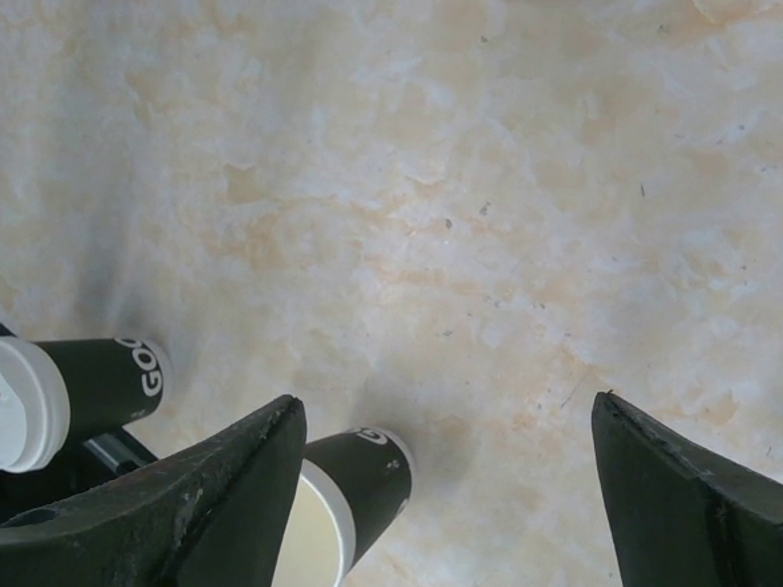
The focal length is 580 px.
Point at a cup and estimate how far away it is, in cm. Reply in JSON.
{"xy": [47, 393], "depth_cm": 36.4}
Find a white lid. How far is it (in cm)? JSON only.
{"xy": [7, 393], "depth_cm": 35.7}
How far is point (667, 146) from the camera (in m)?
0.308
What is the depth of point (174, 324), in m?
0.460
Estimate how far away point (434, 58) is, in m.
0.353
